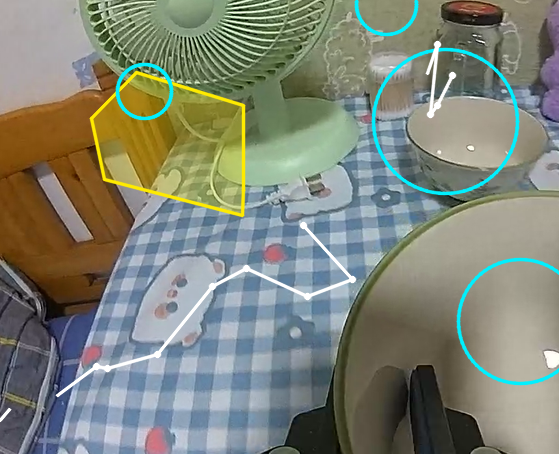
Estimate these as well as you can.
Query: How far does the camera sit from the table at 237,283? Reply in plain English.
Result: Measured from the camera, the table at 237,283 is 349 millimetres away.
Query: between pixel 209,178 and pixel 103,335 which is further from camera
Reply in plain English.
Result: Checking pixel 209,178 against pixel 103,335, the farther from the camera turns out to be pixel 209,178.
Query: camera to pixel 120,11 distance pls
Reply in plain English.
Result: The scene depth at pixel 120,11 is 287 millimetres.
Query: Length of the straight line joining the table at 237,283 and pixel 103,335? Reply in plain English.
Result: The direct distance between the table at 237,283 and pixel 103,335 works out to 132 millimetres.
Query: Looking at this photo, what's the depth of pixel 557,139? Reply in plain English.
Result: From where the picture was taken, pixel 557,139 is about 403 millimetres away.
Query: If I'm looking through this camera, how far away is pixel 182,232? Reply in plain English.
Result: Seen from the camera, pixel 182,232 lies at a depth of 418 millimetres.
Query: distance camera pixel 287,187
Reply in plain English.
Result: The camera sees pixel 287,187 at a depth of 433 millimetres.
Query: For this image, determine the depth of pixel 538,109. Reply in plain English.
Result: The depth of pixel 538,109 is 456 millimetres.
